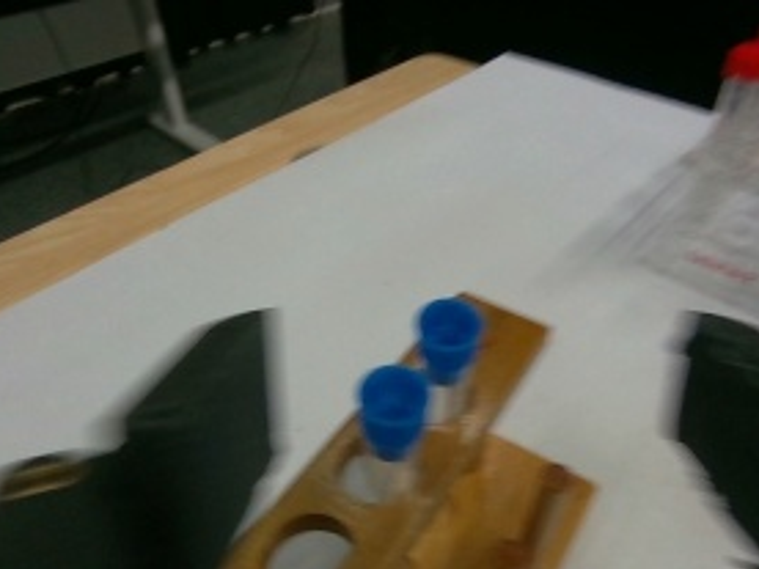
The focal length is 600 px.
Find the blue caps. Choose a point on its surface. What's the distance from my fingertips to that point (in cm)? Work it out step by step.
Where the fingertips would meet: pixel (475, 364), depth ≈ 11.2 cm
Blue caps: pixel (394, 408), depth ≈ 13.3 cm
Forward = object depth − fingertip depth = 13.3 − 11.2 = 2.1 cm
Right of the fingertips ≈ -1.6 cm
Down from the fingertips ≈ 1.1 cm
Distance = √(forward² + right² + down²) = √(2.1² + (-1.6)² + 1.1²) = 2.9 cm
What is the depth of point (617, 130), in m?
0.488
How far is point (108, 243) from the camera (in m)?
0.401
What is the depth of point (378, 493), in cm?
15.3
